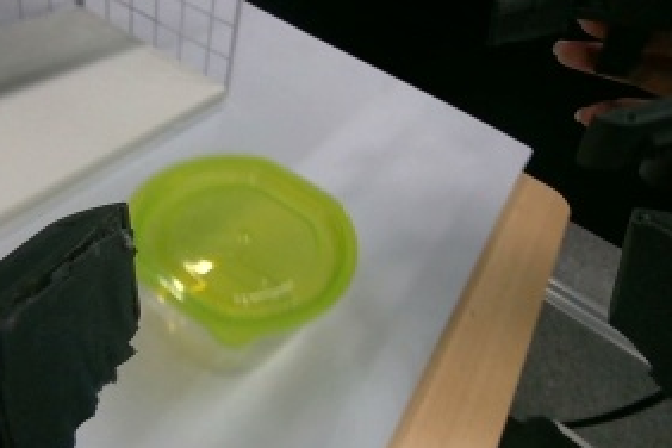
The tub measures 103 millimeters across.
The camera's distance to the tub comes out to 237 millimeters.
